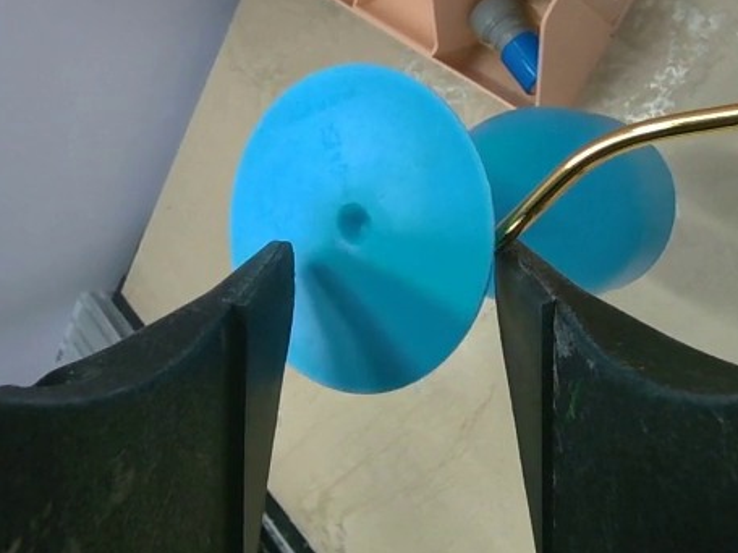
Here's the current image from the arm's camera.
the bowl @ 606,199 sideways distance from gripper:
right by 2.8in
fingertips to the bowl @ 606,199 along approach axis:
1.8in
